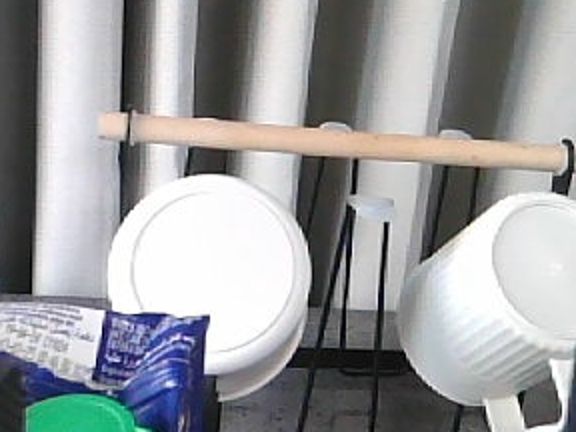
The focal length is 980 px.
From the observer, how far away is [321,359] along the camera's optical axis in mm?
611

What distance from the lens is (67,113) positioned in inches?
23.74

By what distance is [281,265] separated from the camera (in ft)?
1.386

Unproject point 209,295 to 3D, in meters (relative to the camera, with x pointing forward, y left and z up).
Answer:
(0.418, 0.033, -0.033)

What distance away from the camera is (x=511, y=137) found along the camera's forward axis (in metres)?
0.662

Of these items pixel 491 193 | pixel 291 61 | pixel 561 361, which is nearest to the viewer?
pixel 561 361

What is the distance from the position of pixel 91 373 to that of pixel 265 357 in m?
0.178

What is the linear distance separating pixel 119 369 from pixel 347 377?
1.207ft

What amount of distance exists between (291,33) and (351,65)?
64 millimetres

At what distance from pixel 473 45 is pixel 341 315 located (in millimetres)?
199

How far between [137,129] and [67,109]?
144mm

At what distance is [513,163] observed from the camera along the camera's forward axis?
1.611 feet

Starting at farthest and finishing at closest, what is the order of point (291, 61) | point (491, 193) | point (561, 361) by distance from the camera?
point (491, 193), point (291, 61), point (561, 361)

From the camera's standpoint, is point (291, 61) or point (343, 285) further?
point (343, 285)

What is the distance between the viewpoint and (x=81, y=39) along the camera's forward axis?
58.1 centimetres

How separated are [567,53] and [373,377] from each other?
0.240 meters

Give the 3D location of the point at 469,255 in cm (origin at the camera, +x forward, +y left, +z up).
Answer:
(44.0, -8.1, -1.7)

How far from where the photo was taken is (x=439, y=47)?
1.954 ft

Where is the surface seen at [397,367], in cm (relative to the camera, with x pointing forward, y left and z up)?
(61.4, -6.8, -9.4)

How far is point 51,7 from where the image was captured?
1.888ft

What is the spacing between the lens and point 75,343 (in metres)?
0.247

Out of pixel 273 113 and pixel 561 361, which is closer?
pixel 561 361
